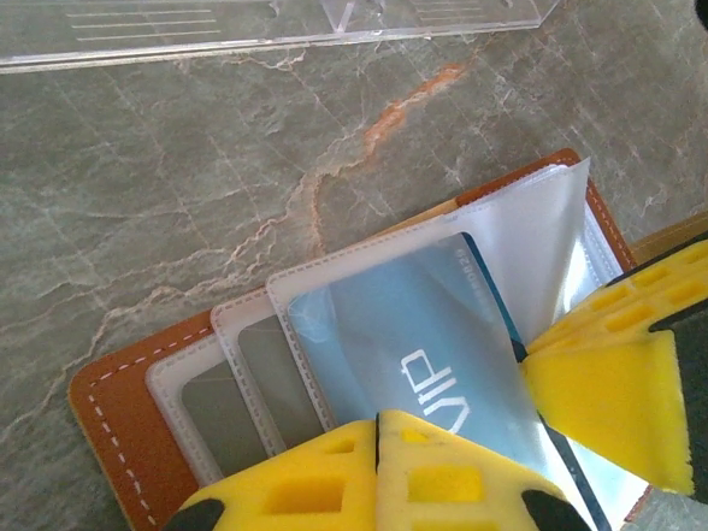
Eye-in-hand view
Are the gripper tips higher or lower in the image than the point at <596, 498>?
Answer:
higher
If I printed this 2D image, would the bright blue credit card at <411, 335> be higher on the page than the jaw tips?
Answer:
yes
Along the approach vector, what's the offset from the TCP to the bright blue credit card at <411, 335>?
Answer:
2.1 centimeters
